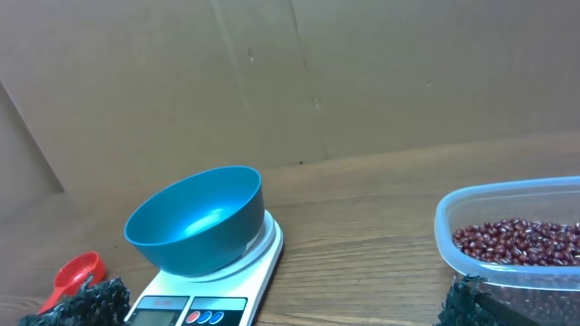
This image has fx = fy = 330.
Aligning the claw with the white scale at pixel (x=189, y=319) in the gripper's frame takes 10.3 centimetres left and 19.9 centimetres down.
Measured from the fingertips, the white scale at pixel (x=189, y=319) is 28.2 centimetres away.
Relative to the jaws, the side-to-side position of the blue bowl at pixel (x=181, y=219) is 15.1 centimetres left.
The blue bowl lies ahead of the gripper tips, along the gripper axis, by 31.6 centimetres.
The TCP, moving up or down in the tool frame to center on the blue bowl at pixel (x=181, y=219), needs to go 16.8 centimetres down.
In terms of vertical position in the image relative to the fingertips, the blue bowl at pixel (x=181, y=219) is further up.
